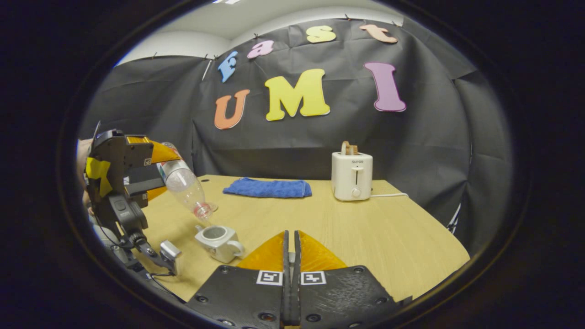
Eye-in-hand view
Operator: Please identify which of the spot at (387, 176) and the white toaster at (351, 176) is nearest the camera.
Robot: the white toaster at (351, 176)
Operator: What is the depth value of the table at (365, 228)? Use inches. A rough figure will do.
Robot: roughly 12 inches
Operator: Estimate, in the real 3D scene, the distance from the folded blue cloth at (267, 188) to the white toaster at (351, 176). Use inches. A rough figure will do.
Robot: roughly 13 inches
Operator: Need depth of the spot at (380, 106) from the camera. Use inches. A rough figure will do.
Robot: roughly 20 inches
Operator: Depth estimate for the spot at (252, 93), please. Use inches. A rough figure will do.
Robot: roughly 34 inches
